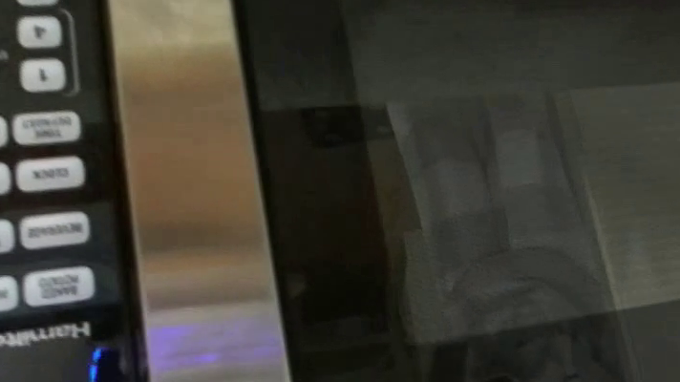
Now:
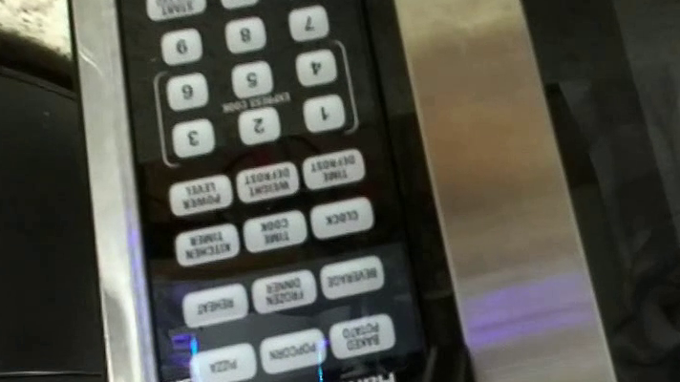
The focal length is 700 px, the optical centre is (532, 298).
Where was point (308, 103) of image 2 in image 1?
[26, 64]
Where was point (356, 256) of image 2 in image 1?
[62, 211]
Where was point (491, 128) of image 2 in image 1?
[188, 95]
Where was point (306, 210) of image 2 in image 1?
[11, 163]
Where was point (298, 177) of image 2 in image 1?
[7, 131]
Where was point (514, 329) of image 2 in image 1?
[189, 270]
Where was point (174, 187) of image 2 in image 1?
out of view
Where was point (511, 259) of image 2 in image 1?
[193, 209]
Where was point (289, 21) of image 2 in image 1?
out of view
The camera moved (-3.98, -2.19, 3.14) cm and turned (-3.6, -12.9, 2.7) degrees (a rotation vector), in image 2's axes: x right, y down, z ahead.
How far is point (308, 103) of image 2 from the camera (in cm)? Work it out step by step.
Same point in image 1: (26, 64)
Lens distortion: small
Without the rotation = (26, 64) rotated by (3.6, 12.9, -2.7) degrees = (218, 65)
Shift in x = 218 - 308 = -90 px
Pixels from centre = 218 - 532 = -314 px
Depth = (focal length * move right - pixels from centre * move ahead) / shift = (700 * (-3.98) - (-314) * 3.14) / (-90) = (-2786 - (-985.96)) / (-90) = -1800.04 / (-90) = 20.0 cm
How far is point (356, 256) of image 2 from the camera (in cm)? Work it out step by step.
Same point in image 1: (62, 211)
Lens distortion: small
Without the rotation = (62, 211) rotated by (3.6, 12.9, -2.7) degrees = (257, 195)
Shift in x = 257 - 356 = -99 px
Pixels from centre = 257 - 532 = -275 px
Depth = (focal length * move right - pixels from centre * move ahead) / shift = (700 * (-3.98) - (-275) * 3.14) / (-99) = (-2786 - (-863.5)) / (-99) = -1922.5 / (-99) = 19.4 cm
